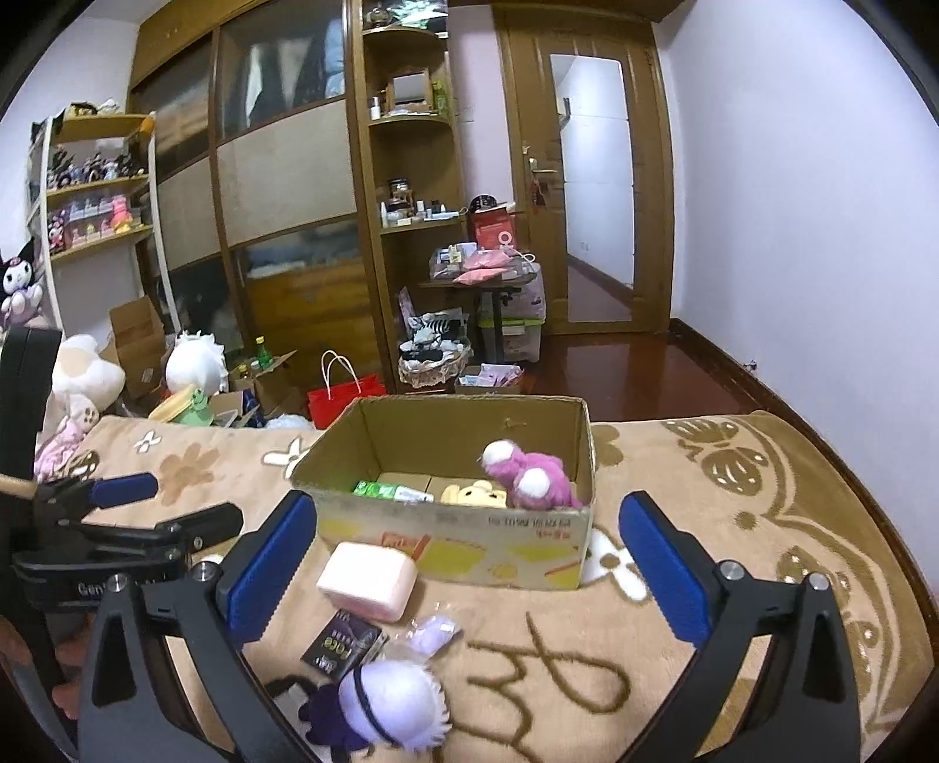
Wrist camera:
(1) Sanity check: how long is the pink plush toy seen at (x=536, y=483) really? Give it in cm.
Solution: 6.9
(2) Please report the distance between the lens and the yellow plush toy seen at (x=480, y=493). Give it in cm.
Solution: 32.8
(3) Which is at less depth: the box seen at (x=422, y=444) or the pink plush toy seen at (x=536, y=483)?
Solution: pink plush toy
(4) Please determine how far apart the yellow plush toy seen at (x=480, y=493) and the white plush seen at (x=197, y=361) are. Give it in cm.
Solution: 106.0
